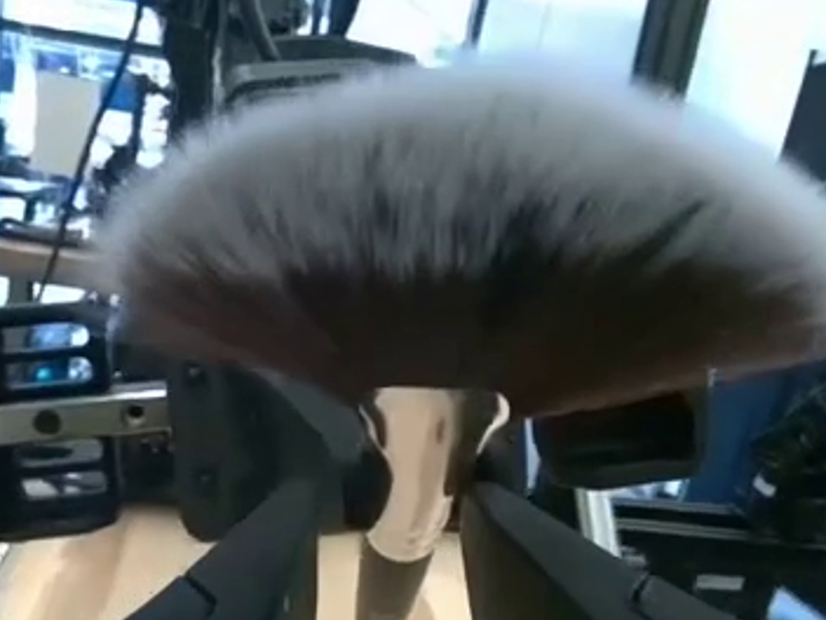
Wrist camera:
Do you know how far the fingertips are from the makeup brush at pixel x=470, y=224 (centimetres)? It measures 4.8 cm.
